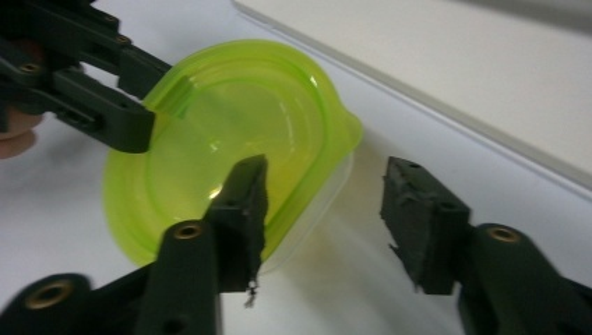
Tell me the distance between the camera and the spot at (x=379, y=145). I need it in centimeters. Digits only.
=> 18
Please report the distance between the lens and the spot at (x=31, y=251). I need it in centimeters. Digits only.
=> 20
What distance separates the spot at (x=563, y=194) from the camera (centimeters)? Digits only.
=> 14
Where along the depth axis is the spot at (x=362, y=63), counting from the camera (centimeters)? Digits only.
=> 20
